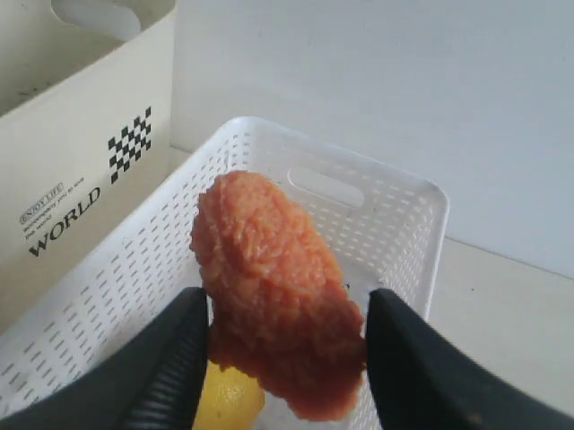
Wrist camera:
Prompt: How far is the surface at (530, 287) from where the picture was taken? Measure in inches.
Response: I'd estimate 13.2 in.

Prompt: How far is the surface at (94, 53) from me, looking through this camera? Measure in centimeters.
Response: 34.9 cm or so.

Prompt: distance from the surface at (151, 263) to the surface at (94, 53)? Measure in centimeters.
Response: The distance is about 19.7 cm.

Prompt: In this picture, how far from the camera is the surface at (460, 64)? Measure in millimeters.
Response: Approximately 275 mm.

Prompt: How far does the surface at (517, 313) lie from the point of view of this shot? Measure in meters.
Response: 0.315 m.

